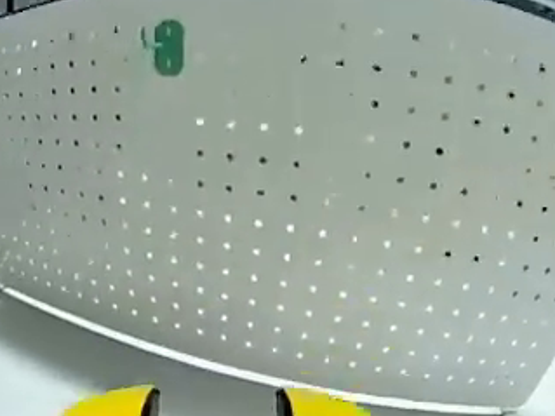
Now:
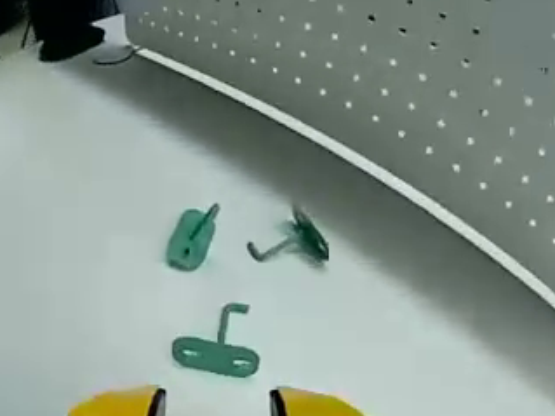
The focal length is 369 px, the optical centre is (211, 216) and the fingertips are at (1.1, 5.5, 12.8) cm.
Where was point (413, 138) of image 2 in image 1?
[260, 327]
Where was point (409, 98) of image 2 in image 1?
[247, 296]
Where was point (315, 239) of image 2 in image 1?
out of view
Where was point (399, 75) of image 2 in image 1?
[233, 280]
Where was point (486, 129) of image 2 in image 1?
[316, 303]
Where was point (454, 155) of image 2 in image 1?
[300, 329]
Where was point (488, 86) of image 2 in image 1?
[307, 271]
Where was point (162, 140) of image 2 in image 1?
[41, 380]
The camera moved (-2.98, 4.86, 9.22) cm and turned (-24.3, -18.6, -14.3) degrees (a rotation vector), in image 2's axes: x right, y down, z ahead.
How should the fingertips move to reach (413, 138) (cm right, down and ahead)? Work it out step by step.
In image 1: (260, 327)
Lens distortion: too large to triangulate
Estimated depth ≈ 25.1 cm
Right of the camera ≈ 15.7 cm
Down from the camera ≈ -6.1 cm
From the fingertips = (right, down, depth) − fingertips = (15.7, -6.1, 25.1) − (1.1, 5.5, 12.8) = (14.6, -11.6, 12.3) cm
Between the fingers? no
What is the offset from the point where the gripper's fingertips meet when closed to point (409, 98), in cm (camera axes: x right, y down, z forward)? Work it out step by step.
In image 1: (247, 296)
Lens distortion: too large to triangulate
Estimated depth ≈ 23.6 cm
Right of the camera ≈ 14.8 cm
Down from the camera ≈ -8.8 cm
From the fingertips = (right, down, depth) − fingertips = (14.8, -8.8, 23.6) − (1.1, 5.5, 12.8) = (13.7, -14.3, 10.8) cm
Between the fingers? no
